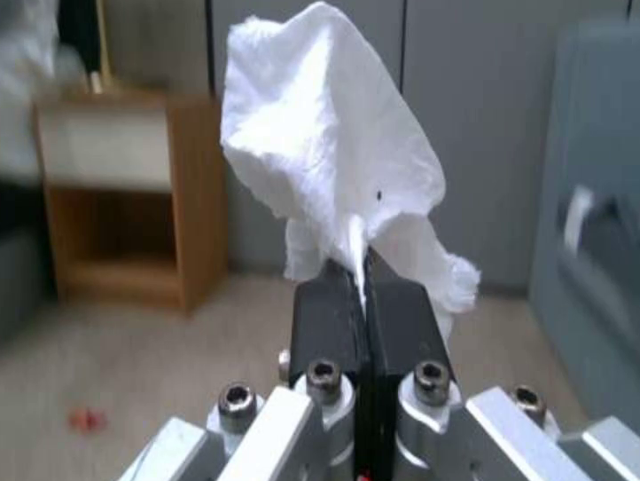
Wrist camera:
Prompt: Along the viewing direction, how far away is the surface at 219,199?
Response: 1.5 m.

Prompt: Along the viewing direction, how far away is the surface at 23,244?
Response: 1.1 m.

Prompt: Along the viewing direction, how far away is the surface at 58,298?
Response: 1.3 m.

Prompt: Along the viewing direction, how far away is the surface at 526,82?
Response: 1.3 m.

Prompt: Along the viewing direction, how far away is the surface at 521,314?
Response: 1.4 m.

